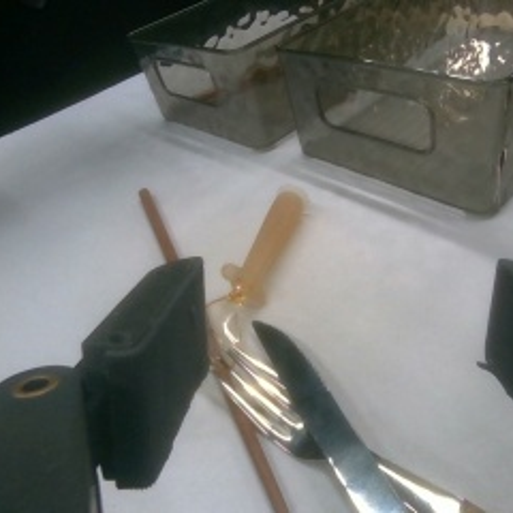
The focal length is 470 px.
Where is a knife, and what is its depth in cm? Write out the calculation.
Position in the image: (351, 458)
Edge pixels: (308, 429), (339, 409)
Span in the image = √((339 − 308)² + (429 − 409)²) = 37 px
Real span ≈ 1.4 cm
Distance from the camera = focal length × real span / span in the image = 470 × 1.4 / 37 = 17.8 cm
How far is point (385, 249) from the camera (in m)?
0.249
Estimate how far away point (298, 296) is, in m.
0.237
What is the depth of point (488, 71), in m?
0.378
